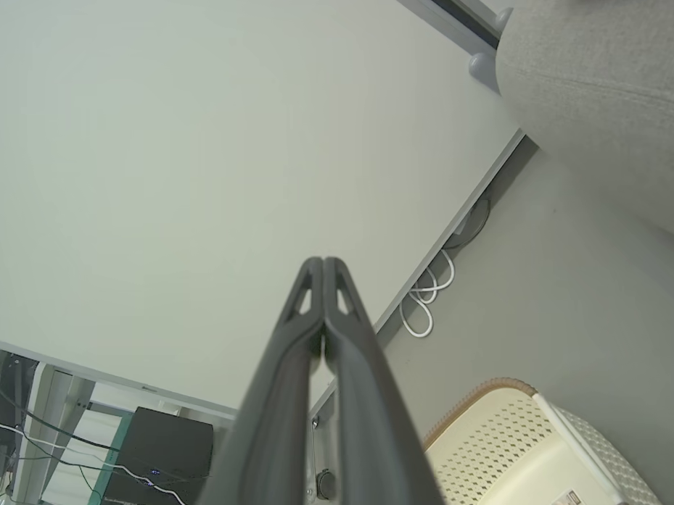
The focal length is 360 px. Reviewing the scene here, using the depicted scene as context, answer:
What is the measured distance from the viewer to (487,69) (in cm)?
61.1

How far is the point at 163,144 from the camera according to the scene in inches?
23.42

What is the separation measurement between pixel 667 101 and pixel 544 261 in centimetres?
46.7

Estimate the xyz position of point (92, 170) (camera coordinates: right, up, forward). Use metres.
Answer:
(-0.426, 0.143, 0.596)

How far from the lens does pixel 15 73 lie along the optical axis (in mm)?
510

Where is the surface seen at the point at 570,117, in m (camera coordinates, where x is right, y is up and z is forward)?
(0.185, 0.107, 0.279)

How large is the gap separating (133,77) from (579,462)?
831 mm

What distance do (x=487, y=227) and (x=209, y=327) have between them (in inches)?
25.65

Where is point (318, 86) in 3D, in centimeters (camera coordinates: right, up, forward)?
(-3.2, 27.8, 58.8)

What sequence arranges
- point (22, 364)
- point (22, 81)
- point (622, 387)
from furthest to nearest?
point (22, 364) > point (22, 81) > point (622, 387)

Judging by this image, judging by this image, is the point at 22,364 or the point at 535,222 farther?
the point at 22,364

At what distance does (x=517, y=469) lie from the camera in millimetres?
497

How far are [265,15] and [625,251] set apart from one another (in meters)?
0.632

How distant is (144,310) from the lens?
742 millimetres

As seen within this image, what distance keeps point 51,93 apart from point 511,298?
844 mm

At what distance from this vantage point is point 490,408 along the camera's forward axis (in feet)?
1.486

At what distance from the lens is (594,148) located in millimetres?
274

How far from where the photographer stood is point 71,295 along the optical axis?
0.702m

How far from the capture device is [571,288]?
55.3cm

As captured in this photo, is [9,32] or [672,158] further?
[9,32]

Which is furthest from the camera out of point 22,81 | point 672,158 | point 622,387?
point 22,81

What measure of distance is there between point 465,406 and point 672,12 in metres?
0.425

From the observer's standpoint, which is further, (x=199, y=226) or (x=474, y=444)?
(x=199, y=226)
